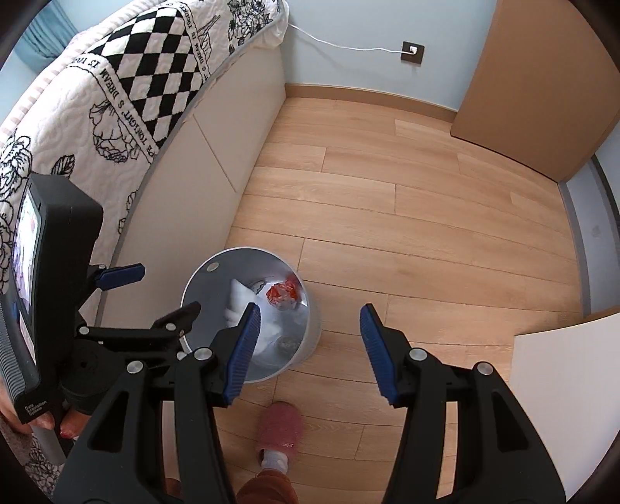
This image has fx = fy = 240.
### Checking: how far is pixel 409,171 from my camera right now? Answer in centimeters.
around 76.0 centimeters

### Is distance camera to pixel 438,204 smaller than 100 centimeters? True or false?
true

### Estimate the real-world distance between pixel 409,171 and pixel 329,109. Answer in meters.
around 0.446 meters

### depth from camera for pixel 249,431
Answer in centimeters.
around 50.7 centimeters

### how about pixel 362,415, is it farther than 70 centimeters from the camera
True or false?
false

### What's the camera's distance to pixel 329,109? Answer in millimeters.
around 899 millimeters

